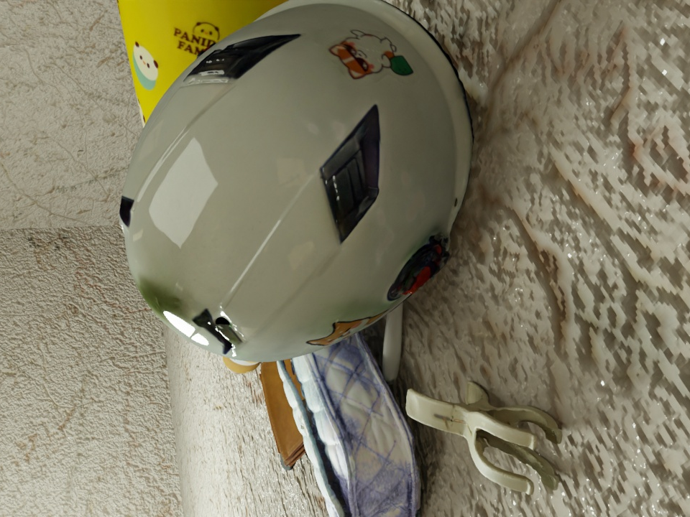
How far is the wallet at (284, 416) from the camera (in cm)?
77.3
